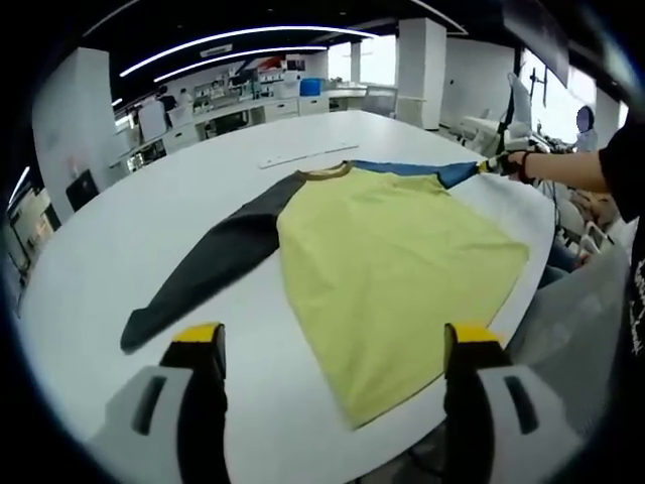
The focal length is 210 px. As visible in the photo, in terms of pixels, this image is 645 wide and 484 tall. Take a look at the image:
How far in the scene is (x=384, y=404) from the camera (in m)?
0.140

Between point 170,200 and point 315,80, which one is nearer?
point 170,200

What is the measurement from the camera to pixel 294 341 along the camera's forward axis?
0.632 ft

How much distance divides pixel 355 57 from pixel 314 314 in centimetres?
706.8

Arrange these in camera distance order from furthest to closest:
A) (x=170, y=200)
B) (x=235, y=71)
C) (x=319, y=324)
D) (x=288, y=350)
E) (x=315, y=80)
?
(x=235, y=71)
(x=315, y=80)
(x=170, y=200)
(x=319, y=324)
(x=288, y=350)

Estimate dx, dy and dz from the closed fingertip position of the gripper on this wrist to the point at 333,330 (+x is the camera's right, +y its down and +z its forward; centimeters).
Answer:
(0.4, 4.2, 7.6)

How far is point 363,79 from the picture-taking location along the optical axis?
16.193ft

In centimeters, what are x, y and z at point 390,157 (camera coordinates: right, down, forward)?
(15.9, -21.7, 53.5)

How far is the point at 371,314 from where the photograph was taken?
0.212 meters

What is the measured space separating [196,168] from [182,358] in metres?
0.674

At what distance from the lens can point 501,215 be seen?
0.342 meters

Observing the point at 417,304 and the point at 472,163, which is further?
the point at 472,163

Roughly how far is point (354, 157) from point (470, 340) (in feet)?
1.705

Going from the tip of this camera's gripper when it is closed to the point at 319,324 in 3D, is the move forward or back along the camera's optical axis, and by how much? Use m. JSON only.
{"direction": "forward", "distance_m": 0.082}

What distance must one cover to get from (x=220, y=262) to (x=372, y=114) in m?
1.146

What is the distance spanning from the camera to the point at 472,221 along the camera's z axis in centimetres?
32.4

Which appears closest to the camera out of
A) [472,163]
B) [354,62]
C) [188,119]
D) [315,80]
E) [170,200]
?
[170,200]

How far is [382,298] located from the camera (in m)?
0.225

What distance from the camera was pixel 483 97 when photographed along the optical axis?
2.965 meters

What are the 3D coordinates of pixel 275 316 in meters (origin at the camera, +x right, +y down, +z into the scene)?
(-0.061, 0.084, 0.214)

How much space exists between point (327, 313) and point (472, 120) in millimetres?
2565

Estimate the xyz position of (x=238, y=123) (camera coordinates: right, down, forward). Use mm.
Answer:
(-1413, -1725, 2664)

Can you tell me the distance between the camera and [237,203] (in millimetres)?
383

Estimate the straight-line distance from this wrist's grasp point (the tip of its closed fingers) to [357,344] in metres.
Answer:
0.086

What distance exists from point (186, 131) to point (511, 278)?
2.504 metres

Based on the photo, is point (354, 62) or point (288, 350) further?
point (354, 62)

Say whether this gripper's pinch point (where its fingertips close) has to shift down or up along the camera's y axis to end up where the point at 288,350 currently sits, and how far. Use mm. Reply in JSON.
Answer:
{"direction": "down", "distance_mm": 60}
